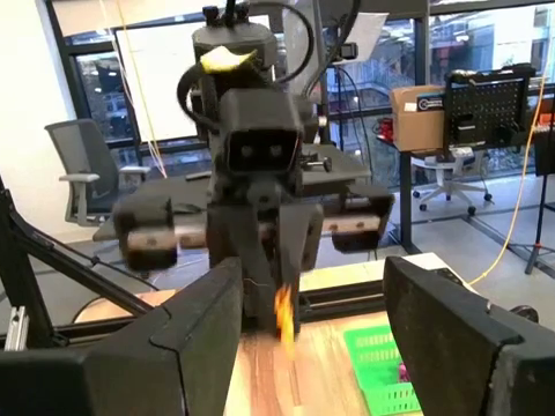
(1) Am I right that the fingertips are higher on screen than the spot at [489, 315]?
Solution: Yes.
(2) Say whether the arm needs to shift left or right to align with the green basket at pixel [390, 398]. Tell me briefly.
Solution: From what I can see, right.
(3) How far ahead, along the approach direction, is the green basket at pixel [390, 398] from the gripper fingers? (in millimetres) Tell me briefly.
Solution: 246 mm or so.
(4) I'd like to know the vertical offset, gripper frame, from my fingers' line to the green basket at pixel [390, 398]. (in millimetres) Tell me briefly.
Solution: Target offset 320 mm down.
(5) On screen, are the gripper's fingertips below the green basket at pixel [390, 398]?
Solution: No.
